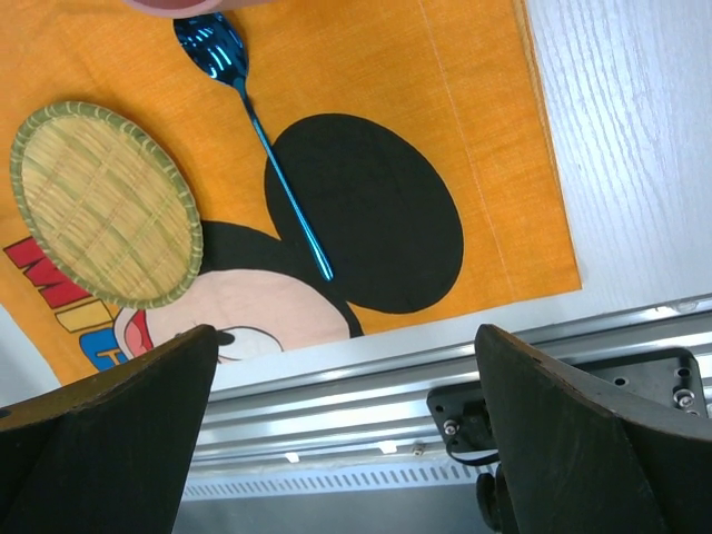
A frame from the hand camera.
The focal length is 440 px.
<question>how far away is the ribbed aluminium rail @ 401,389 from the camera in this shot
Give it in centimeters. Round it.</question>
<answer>Roughly 39 centimeters.</answer>
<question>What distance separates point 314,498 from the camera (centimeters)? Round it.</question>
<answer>Maybe 50 centimeters.</answer>
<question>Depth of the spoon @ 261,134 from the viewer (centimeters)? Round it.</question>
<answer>That's 31 centimeters.</answer>
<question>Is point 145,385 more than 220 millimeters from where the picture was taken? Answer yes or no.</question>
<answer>No</answer>
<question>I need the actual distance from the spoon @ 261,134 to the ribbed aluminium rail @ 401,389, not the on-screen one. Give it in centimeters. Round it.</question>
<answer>Approximately 25 centimeters.</answer>
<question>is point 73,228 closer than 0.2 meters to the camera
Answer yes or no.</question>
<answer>No</answer>
